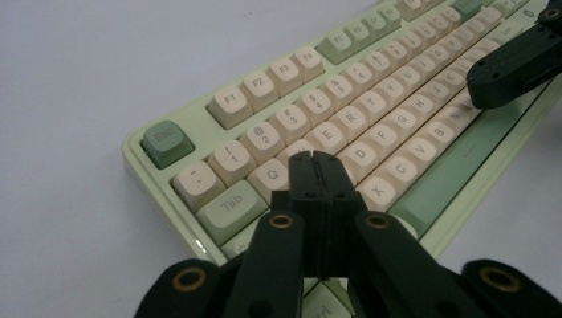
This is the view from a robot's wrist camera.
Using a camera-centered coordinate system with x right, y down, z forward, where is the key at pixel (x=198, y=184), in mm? (-36, 11, 126)
